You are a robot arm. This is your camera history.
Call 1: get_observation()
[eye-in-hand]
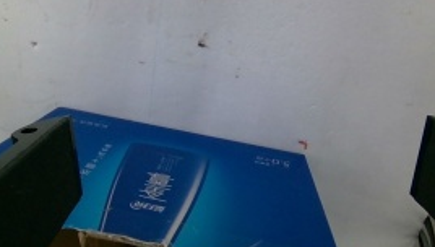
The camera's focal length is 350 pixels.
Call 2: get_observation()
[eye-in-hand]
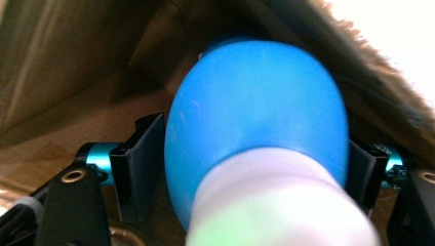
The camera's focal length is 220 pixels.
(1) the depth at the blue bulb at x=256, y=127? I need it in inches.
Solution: The camera is separated from the blue bulb at x=256, y=127 by 2.8 in.
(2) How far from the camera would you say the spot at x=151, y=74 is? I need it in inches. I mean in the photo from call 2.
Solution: The distance from the camera to the spot at x=151, y=74 is 8.5 in.
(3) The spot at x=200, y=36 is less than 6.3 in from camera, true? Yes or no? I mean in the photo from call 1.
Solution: No.
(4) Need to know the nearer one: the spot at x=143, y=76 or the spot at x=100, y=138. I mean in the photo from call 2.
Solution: Of the spot at x=143, y=76 and the spot at x=100, y=138, the one in front from the camera's view is the spot at x=100, y=138.
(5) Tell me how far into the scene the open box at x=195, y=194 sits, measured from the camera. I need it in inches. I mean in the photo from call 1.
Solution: Along the camera's viewing axis, the open box at x=195, y=194 is 9.8 in out.
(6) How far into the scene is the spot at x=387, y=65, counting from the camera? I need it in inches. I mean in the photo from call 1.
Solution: The spot at x=387, y=65 has a depth from the camera of 12.4 in.
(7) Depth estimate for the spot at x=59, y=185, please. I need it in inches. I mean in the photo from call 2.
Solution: The spot at x=59, y=185 is at a depth of 2.4 in.
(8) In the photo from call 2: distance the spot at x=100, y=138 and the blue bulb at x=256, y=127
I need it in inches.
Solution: Going straight from the spot at x=100, y=138 to the blue bulb at x=256, y=127 covers 3.3 in.
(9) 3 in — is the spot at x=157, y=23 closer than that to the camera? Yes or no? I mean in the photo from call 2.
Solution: No.
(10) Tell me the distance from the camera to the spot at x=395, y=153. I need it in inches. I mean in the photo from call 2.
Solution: From the lens, the spot at x=395, y=153 is about 3.2 in away.
